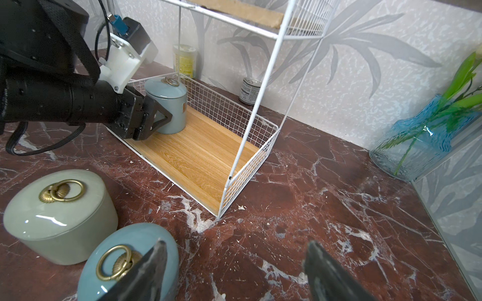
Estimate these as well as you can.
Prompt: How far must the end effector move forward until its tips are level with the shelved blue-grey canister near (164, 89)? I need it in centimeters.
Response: 28 cm

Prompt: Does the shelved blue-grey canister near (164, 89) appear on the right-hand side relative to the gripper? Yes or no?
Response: no

